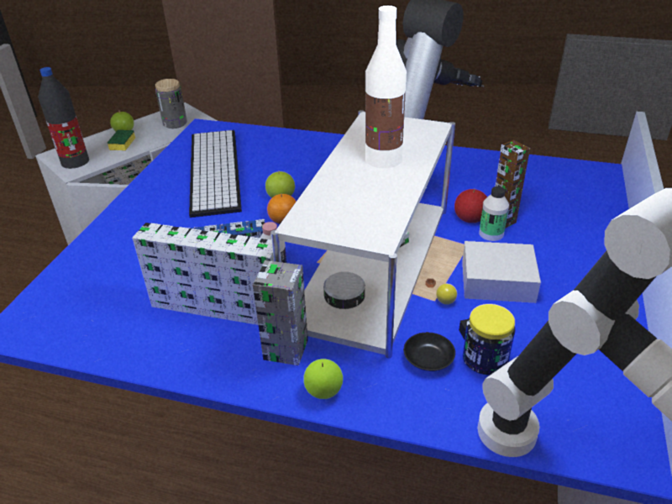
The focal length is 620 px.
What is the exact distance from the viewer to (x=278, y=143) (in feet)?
6.085

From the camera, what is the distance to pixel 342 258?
4.564 feet

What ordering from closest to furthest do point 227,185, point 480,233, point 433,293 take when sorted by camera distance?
1. point 433,293
2. point 480,233
3. point 227,185

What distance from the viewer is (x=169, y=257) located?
1200 millimetres

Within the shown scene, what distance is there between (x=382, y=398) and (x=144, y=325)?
50.9 cm

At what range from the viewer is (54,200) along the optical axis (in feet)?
7.046

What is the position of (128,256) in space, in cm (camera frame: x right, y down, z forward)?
(-48.1, 1.1, 144.1)

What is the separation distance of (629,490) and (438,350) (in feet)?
1.265

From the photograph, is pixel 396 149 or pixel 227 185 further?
pixel 227 185

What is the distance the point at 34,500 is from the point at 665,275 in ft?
6.201

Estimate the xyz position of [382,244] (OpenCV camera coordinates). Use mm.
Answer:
(79, -14, 1057)

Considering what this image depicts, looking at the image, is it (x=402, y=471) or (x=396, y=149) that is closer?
(x=396, y=149)

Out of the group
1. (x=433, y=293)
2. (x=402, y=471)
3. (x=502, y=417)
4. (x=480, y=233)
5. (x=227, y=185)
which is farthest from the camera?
(x=402, y=471)

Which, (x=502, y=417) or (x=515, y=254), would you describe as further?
(x=515, y=254)

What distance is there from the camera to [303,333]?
3.850ft

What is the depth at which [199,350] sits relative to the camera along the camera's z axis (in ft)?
3.949

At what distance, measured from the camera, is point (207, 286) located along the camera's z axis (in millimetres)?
1223

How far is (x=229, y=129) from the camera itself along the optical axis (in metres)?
1.931

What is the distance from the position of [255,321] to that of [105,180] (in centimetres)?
122.6

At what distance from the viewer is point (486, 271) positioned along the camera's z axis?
50.36 inches

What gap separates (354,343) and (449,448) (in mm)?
273

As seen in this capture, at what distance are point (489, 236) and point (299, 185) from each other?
523 millimetres

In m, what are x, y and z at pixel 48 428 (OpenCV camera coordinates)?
(-0.996, 0.612, 2.159)
